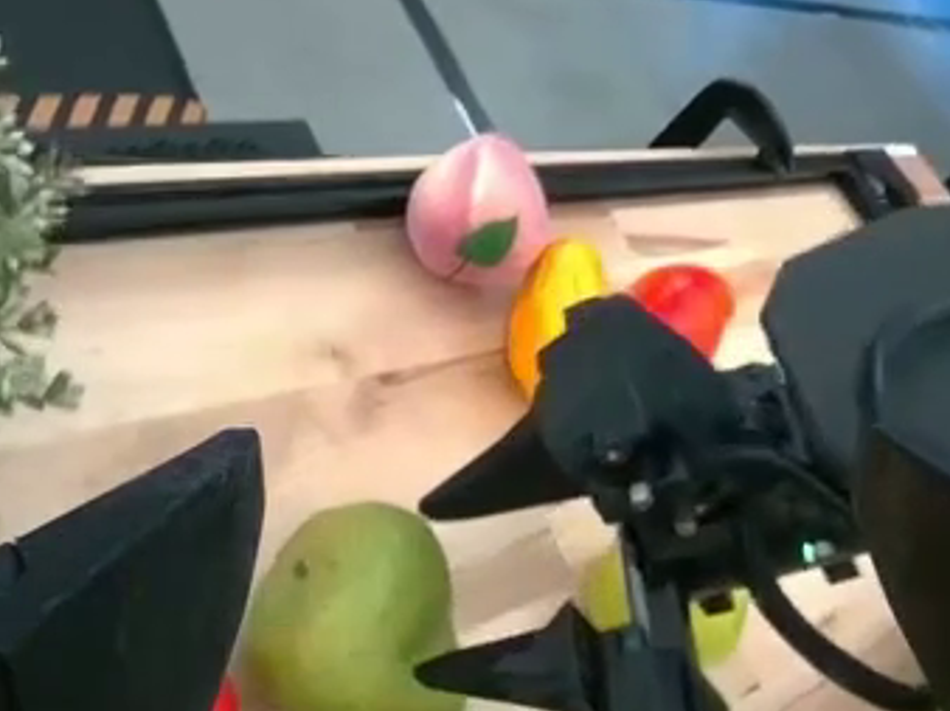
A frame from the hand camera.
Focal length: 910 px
From the end effector fingertips to the green pear it is two hundred thirty-nine millimetres.
